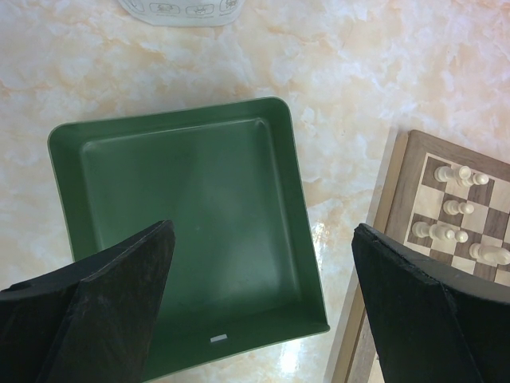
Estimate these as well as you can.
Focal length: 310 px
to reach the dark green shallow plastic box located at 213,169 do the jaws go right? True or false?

False

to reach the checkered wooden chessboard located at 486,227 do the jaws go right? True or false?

True

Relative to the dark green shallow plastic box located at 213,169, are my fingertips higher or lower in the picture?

Lower

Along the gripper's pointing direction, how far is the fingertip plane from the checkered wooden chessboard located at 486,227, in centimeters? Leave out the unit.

10.9

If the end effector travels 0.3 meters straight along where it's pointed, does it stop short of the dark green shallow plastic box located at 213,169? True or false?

False

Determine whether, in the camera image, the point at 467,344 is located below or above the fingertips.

Below

